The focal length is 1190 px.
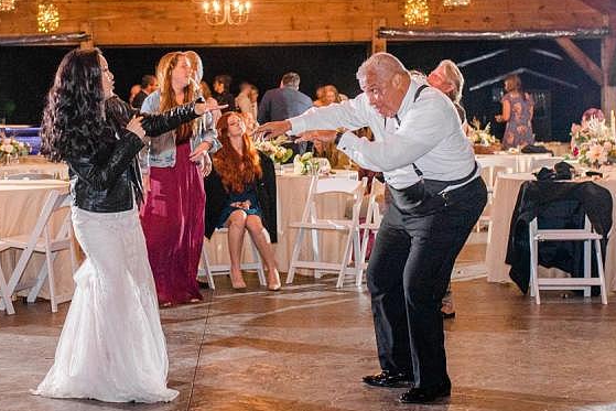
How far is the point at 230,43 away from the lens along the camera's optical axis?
17217 mm

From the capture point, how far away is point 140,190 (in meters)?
5.21

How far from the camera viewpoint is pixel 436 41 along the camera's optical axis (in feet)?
58.4

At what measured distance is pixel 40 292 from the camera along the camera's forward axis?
26.1ft

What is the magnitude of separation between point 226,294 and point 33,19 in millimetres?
10284

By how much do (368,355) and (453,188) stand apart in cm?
140

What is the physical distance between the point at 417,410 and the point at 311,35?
42.4 feet

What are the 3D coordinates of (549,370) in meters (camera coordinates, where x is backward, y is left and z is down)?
(-5.53, -1.12, 0.77)

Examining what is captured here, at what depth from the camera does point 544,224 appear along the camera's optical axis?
806 cm

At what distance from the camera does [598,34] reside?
1716cm

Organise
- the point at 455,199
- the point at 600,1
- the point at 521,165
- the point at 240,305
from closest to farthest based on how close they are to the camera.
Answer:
the point at 455,199, the point at 240,305, the point at 521,165, the point at 600,1

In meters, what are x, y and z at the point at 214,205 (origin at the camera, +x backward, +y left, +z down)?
(-8.48, 0.67, 0.00)

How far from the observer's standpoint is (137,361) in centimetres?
495

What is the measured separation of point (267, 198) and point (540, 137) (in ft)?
32.6

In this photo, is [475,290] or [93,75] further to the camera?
[475,290]

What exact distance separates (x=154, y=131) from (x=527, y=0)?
13.2 metres

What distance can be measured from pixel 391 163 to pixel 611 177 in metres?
3.86

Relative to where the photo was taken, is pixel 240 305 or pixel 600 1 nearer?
pixel 240 305

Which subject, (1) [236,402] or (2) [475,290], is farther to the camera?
(2) [475,290]

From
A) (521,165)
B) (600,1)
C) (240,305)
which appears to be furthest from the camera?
(600,1)

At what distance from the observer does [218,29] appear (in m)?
17.3

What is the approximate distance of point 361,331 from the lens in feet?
21.7

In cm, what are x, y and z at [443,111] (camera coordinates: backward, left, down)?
(-469, -53, -37)
